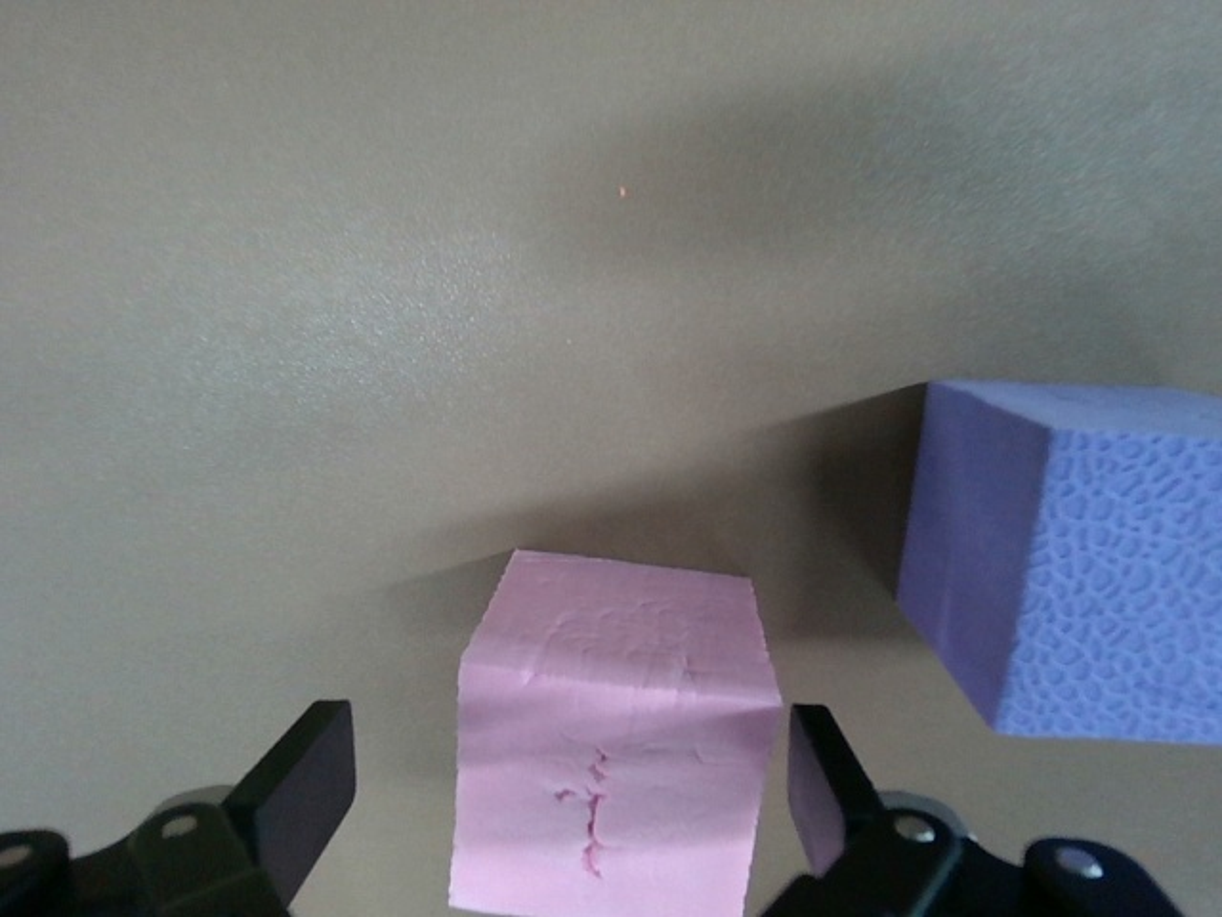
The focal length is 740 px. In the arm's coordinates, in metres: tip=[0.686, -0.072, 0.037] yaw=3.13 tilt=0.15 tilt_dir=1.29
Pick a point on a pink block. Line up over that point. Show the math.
Pink block: at (611, 738)
Going straight down, the gripper lands at: (570, 746)
Gap right in the image: about 0.011 m
Gap up in the image: about 0.013 m
Image right, in the arm's axes = (cos(yaw), sin(yaw)) = (cos(3.13), sin(3.13)) = (-1.000, 0.012)
Image up, in the arm's axes = (-sin(yaw), cos(yaw)) = (-0.012, -1.000)
Move = gap right * image right + gap up * image up = 0.011 * (-1.000, 0.012) + 0.013 * (-0.012, -1.000) = (-0.011, -0.013) m
Goal = tip + move = (0.686, -0.072) + (-0.011, -0.013) = (0.675, -0.085) m
Distance to move = sqrt((-0.011)^2 + (-0.013)^2) = 0.017 m
Lined up before moving (within 0.02 m)? 0.017 < 0.02, so yes
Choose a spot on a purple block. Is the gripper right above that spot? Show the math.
Purple block: at (1068, 554)
Going straight down, the gripper lands at: (570, 746)
Gap right in the image: about 0.092 m
Gap up in the image: about 0.051 m
Image right, in the arm's axes = (cos(yaw), sin(yaw)) = (cos(3.13), sin(3.13)) = (-1.000, 0.012)
Image up, in the arm's axes = (-sin(yaw), cos(yaw)) = (-0.012, -1.000)
Move = gap right * image right + gap up * image up = 0.092 * (-1.000, 0.012) + 0.051 * (-0.012, -1.000) = (-0.093, -0.050) m
Goal = tip + move = (0.686, -0.072) + (-0.093, -0.050) = (0.593, -0.122) m
Distance to move = sqrt((-0.093)^2 + (-0.050)^2) = 0.106 m
Lined up (within 0.02 m)? 0.106 >= 0.02, so no
